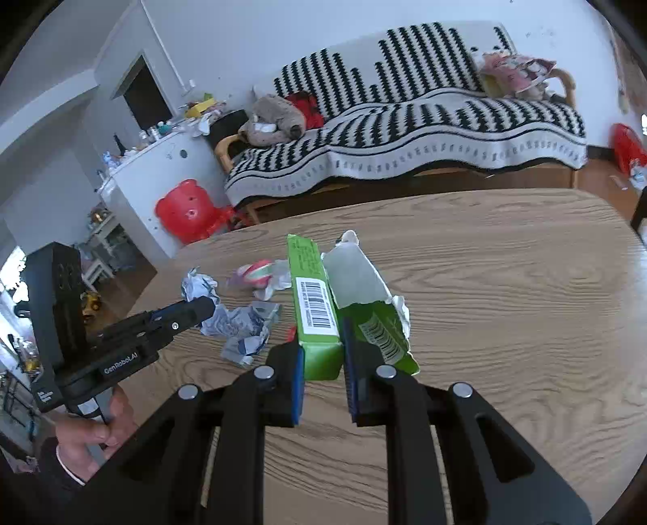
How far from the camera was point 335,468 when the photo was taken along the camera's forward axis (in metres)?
0.168

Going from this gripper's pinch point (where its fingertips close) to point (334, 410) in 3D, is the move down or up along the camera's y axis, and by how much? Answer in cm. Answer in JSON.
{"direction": "down", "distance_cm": 10.8}

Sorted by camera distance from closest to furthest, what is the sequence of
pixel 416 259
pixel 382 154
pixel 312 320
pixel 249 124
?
pixel 312 320 → pixel 416 259 → pixel 382 154 → pixel 249 124

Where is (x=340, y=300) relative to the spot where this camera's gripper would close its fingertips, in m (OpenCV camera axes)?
(0.009, -0.014, 0.026)

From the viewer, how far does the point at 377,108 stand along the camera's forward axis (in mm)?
1084

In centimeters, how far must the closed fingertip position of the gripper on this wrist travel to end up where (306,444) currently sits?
15.6

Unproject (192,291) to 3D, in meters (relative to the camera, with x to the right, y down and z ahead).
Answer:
(-0.110, 0.022, 0.184)

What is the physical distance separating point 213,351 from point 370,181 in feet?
2.576

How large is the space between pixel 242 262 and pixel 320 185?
598 millimetres

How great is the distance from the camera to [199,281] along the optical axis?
0.620 feet

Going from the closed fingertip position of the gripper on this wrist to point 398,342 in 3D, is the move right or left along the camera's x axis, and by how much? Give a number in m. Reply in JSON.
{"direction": "right", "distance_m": 0.041}

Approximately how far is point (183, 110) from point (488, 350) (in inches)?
83.01

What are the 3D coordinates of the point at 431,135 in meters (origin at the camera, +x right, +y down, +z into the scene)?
(0.362, -0.435, 0.701)

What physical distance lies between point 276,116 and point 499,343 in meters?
1.358

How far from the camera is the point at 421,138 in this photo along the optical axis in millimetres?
720

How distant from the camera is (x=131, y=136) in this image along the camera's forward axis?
1837 mm

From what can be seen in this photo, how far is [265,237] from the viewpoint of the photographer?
52.8cm

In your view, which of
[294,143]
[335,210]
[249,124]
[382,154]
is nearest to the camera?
[335,210]

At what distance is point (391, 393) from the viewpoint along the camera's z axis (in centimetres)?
6.9

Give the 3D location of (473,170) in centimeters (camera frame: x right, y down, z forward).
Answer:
(52.2, -33.0, 70.9)

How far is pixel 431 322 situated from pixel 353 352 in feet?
0.612

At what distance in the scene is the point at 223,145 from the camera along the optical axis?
1092mm

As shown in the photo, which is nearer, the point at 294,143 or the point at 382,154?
the point at 382,154

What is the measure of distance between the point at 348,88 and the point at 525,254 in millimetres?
1276

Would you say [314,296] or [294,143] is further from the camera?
[294,143]

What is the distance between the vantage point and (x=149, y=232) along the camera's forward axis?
43.78 inches
